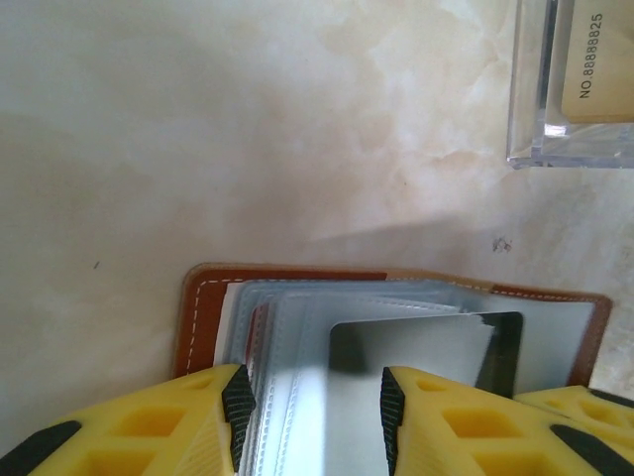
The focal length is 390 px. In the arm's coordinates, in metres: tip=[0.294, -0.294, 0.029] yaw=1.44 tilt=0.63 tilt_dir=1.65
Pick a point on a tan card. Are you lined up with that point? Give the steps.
Tan card: pixel (594, 59)
Spot straight below the gripper: (294, 366)
Gap right in the picture ≈ 0.099 m
Gap up in the picture ≈ 0.077 m
Picture right, in the arm's axes = (cos(yaw), sin(yaw)) = (cos(1.44), sin(1.44)) = (0.130, 0.991)
Picture up, in the arm's axes = (-sin(yaw), cos(yaw)) = (-0.991, 0.130)
Move = gap right * picture right + gap up * picture up = 0.099 * (0.130, 0.991) + 0.077 * (-0.991, 0.130) = (-0.063, 0.108) m
New position = tip + move = (0.294, -0.294) + (-0.063, 0.108) = (0.231, -0.186) m
Distance to move = sqrt((-0.063)^2 + 0.108^2) = 0.125 m
Lined up (within 0.02 m)? 0.125 >= 0.02, so no
